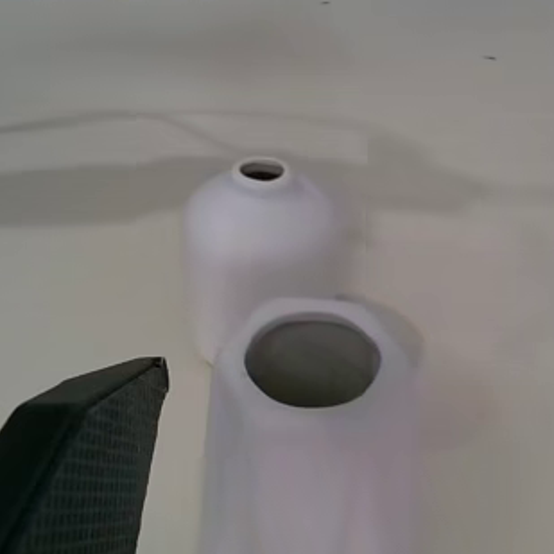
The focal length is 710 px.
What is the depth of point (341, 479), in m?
0.161
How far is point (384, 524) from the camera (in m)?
0.175
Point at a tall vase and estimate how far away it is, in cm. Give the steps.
Position in the image: (264, 233)
Edges: (188, 282), (333, 203)
Span in the image = √((333 − 188)² + (282 − 203)²) = 165 px
Real span ≈ 7.4 cm
Distance = focal length × real span ÷ span in the image = 710 × 7.4 ÷ 165 = 31.8 cm
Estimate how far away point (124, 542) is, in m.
0.085
